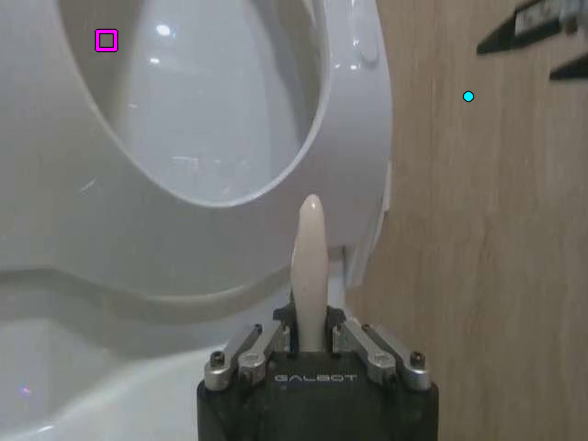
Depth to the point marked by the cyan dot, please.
Somewhere near 57 centimeters.

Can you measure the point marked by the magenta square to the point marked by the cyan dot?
Straight line: 59 centimeters.

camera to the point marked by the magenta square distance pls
That's 26 centimeters.

